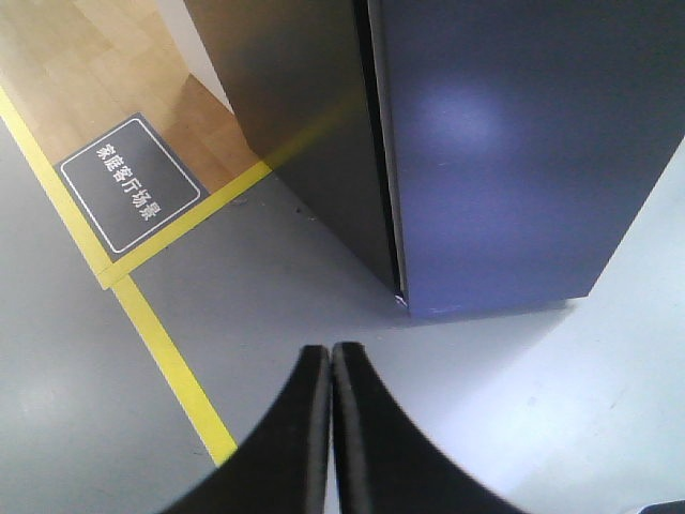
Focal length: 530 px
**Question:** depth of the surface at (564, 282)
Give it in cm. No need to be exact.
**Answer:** 95cm.

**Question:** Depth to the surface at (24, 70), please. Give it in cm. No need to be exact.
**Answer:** 173cm.

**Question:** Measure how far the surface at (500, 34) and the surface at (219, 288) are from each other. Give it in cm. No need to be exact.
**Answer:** 92cm.

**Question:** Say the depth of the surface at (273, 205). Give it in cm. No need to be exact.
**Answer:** 132cm.

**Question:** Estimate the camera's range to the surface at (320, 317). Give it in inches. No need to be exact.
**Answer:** 46in.

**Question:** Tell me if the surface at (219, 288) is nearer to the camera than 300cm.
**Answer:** Yes.

